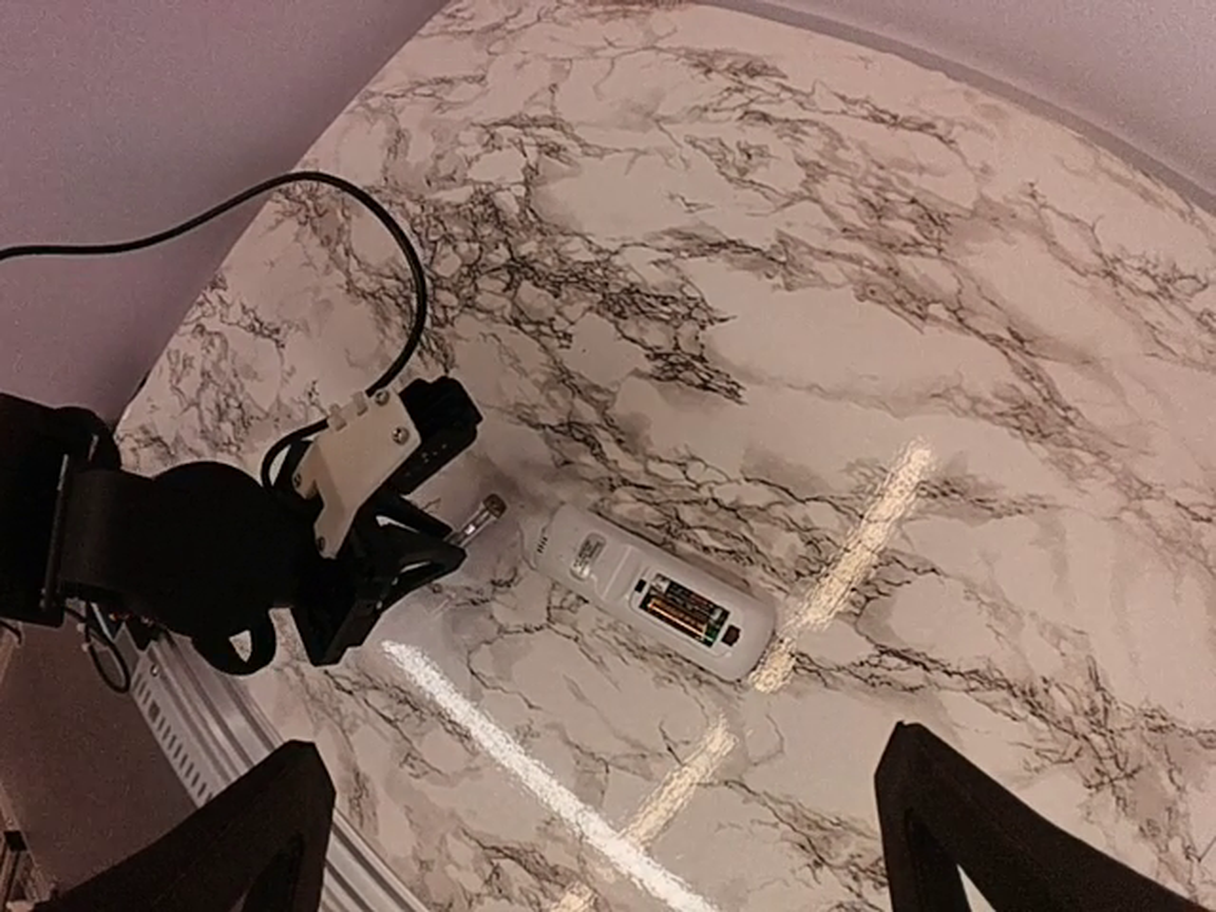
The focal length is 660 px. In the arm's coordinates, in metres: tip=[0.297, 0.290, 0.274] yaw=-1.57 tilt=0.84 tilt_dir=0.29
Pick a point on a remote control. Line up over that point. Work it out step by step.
Remote control: at (656, 595)
Where the gripper would land: (749, 695)
Error right in the picture ≈ -0.047 m
Error up in the picture ≈ 0.057 m
Picture right, in the arm's axes = (cos(yaw), sin(yaw)) = (cos(-1.57), sin(-1.57)) = (0.001, -1.000)
Picture up, in the arm's axes = (-sin(yaw), cos(yaw)) = (1.000, 0.001)
Move = error right × picture right + error up × picture up = -0.047 × (0.001, -1.000) + 0.057 × (1.000, 0.001) = (0.057, 0.047) m
Goal = tip + move = (0.297, 0.290) + (0.057, 0.047) = (0.354, 0.337) m
Length of the move = √(0.057² + 0.047²) = 0.074 m
Lined up before the move (within 0.02 m)? 0.074 ≥ 0.02, so no
